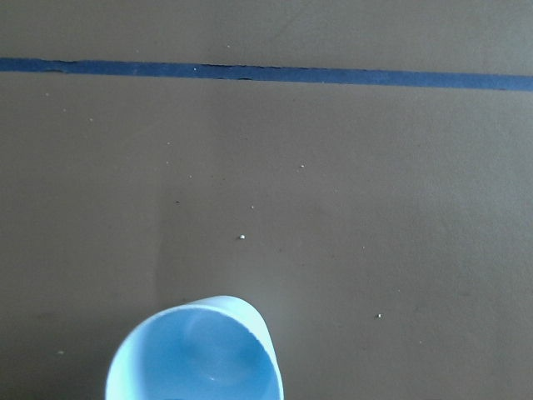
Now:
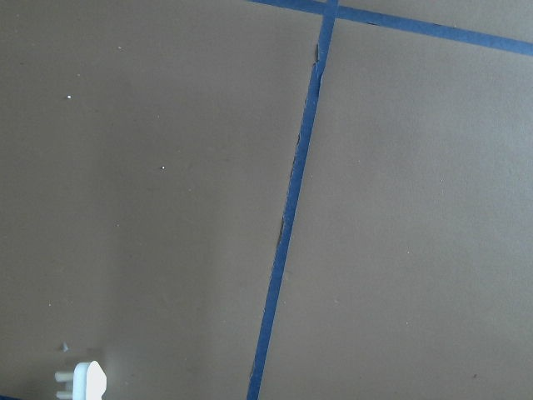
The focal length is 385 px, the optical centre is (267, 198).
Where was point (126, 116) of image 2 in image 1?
[320, 251]
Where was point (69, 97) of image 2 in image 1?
[242, 236]
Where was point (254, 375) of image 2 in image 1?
out of view
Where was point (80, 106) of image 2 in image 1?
[258, 246]
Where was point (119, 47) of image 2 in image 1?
[302, 166]
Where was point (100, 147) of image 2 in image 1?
[289, 297]
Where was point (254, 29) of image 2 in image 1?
[473, 120]
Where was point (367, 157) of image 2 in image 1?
out of view
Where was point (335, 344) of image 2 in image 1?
out of view
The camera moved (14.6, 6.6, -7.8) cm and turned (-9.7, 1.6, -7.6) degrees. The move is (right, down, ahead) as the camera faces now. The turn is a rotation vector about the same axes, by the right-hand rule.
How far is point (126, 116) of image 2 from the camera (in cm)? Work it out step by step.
In image 1: (320, 251)
Lens distortion: small
Without the rotation = (320, 251) rotated by (9.7, -1.6, 7.6) degrees = (306, 191)
Disparity in x = 306 - 126 = 180 px
Pixels from centre = 306 - 267 = 39 px
Depth = (focal length · move right - pixels from centre · move ahead) / disparity = (385 · 14.6 - 39 · (-7.8)) / 180 = (5621 - (-304.2)) / 180 = 5925.2 / 180 = 32.9 cm
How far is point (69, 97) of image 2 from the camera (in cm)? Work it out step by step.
In image 1: (242, 236)
Lens distortion: small
Without the rotation = (242, 236) rotated by (9.7, -1.6, 7.6) degrees = (231, 166)
Disparity in x = 231 - 69 = 162 px
Pixels from centre = 231 - 267 = -36 px
Depth = (focal length · move right - pixels from centre · move ahead) / disparity = (385 · 14.6 - (-36) · (-7.8)) / 162 = (5621 - 280.8) / 162 = 5340.2 / 162 = 33.0 cm
